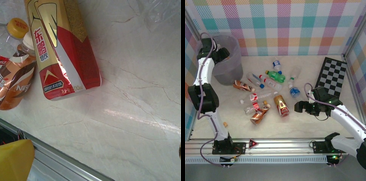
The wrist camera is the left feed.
I need to point straight at the metal rail seen at [53, 158]. How much left/right, how much up/down?

left: 11.2 cm and down: 20.0 cm

By how much should the gripper move forward to bring its tips level with the metal rail seen at [53, 158]?

15.3 cm

What's the distance from the claw tips to the brown coffee bottle seen at [11, 79]?

24.2 cm

